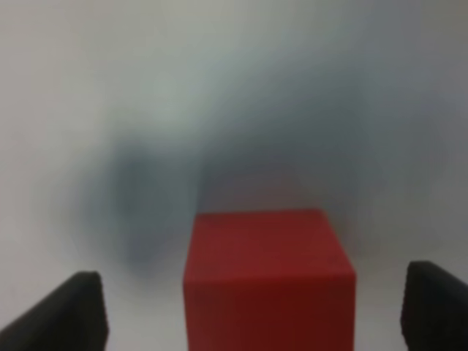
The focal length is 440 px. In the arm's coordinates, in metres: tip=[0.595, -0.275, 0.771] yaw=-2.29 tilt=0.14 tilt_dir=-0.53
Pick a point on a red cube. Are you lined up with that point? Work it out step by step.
Red cube: at (267, 281)
Where the gripper would land: (249, 291)
Error right in the picture ≈ 0.004 m
Error up in the picture ≈ 0.010 m
Picture right, in the arm's axes = (cos(yaw), sin(yaw)) = (cos(-2.29), sin(-2.29)) = (-0.659, -0.752)
Picture up, in the arm's axes = (-sin(yaw), cos(yaw)) = (0.752, -0.659)
Move = error right * picture right + error up * picture up = 0.004 * (-0.659, -0.752) + 0.010 * (0.752, -0.659) = (0.005, -0.010) m
Target = tip + move = (0.595, -0.275) + (0.005, -0.010) = (0.600, -0.285) m
Distance to move = sqrt(0.005^2 + (-0.010)^2) = 0.011 m
Lined up (within 0.02 m)? 0.011 < 0.02, so yes
